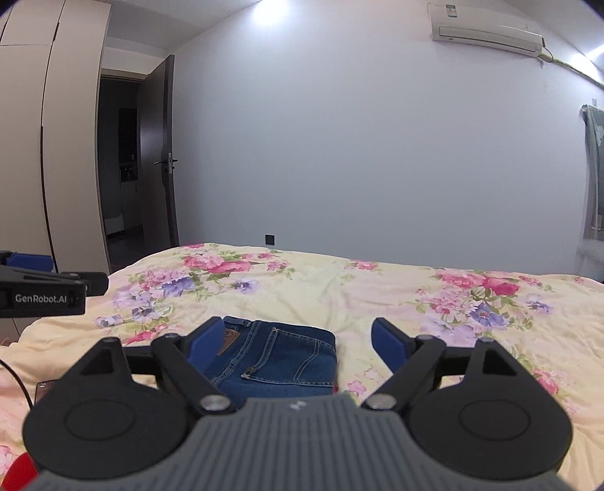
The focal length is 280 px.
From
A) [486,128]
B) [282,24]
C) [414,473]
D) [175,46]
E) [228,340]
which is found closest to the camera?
[414,473]

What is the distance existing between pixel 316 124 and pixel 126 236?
3509mm

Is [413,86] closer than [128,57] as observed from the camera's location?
Yes

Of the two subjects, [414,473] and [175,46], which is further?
[175,46]

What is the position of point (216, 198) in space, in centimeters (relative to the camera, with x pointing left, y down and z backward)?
(76.5, -51.0, -253.3)

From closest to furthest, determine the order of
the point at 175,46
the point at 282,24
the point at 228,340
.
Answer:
the point at 228,340 → the point at 282,24 → the point at 175,46

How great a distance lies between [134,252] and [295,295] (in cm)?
310.4

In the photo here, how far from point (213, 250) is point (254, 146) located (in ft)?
4.683

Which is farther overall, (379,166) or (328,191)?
(328,191)

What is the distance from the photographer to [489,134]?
4.919 ft

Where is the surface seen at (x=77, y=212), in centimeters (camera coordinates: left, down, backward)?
(148.1, -27.0, -144.8)

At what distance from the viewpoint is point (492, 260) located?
5.610 feet

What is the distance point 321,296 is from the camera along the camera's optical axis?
738mm

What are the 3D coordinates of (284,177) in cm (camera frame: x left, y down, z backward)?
(11.3, -60.2, -220.5)

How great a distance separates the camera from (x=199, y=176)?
2.549m

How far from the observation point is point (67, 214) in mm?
1379

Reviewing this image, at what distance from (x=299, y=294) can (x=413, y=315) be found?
301 millimetres

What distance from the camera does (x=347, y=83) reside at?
180.0 cm

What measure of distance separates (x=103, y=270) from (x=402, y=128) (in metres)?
2.375

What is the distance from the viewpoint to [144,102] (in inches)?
86.92

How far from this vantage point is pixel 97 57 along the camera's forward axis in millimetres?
1229

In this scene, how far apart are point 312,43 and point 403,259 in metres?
1.845

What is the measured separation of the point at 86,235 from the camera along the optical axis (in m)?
1.545
